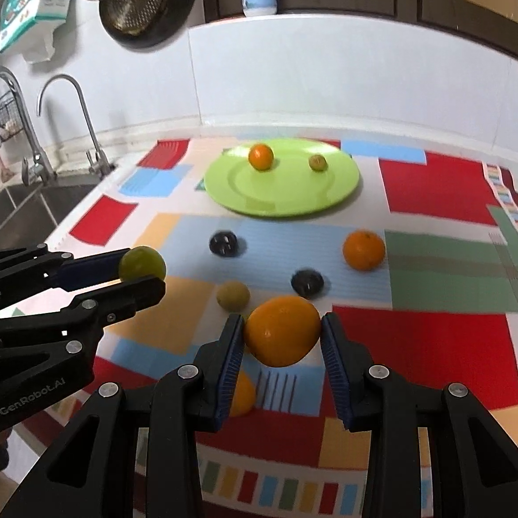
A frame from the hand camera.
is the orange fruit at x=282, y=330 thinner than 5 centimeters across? Yes.
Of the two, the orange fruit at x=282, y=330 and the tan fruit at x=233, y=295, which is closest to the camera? Should be the orange fruit.
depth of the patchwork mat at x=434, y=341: Approximately 19.8 centimeters.
